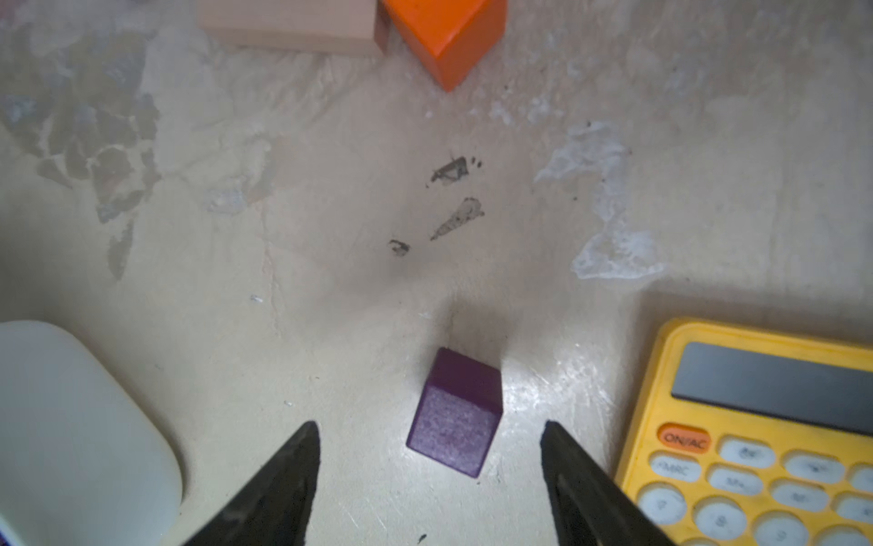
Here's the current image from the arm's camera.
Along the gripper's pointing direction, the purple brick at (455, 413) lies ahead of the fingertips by 17 millimetres.
